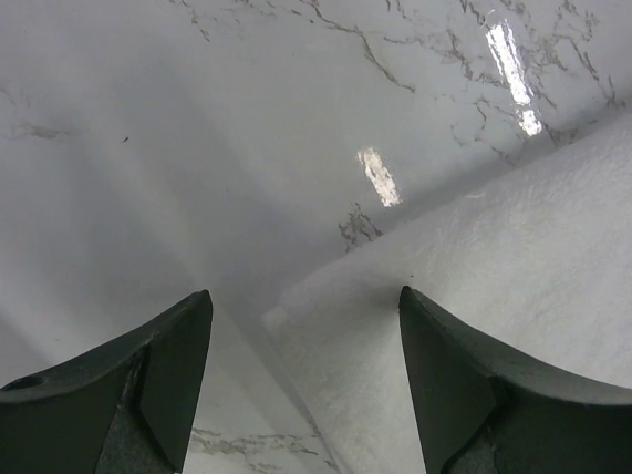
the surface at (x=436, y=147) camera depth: 0.16m
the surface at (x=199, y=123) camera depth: 0.14m
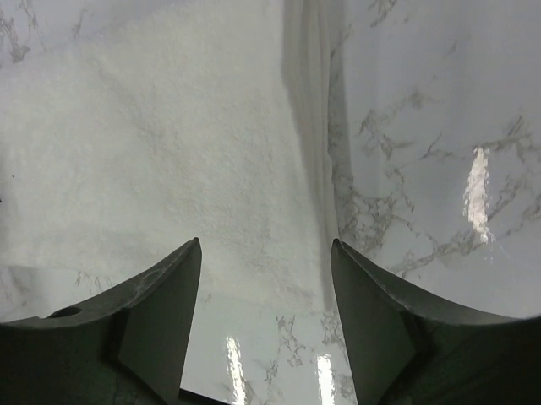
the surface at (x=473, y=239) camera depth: 0.18m
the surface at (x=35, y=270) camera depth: 0.40m
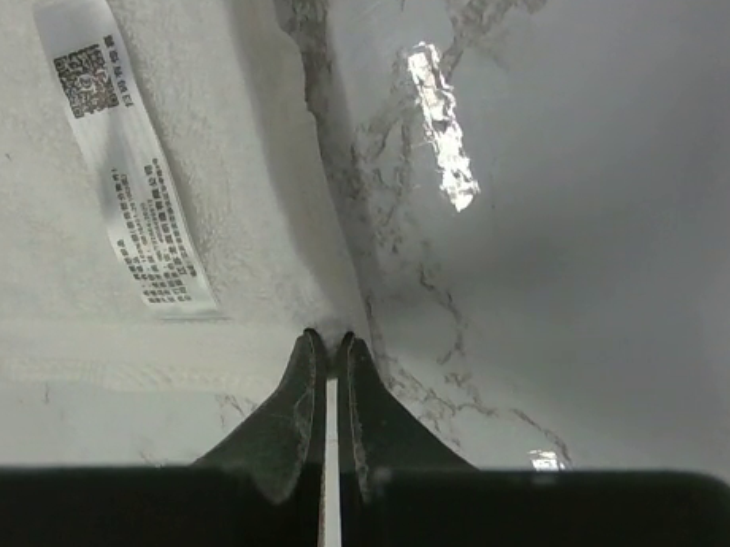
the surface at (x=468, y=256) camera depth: 0.14m
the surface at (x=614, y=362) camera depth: 0.13m
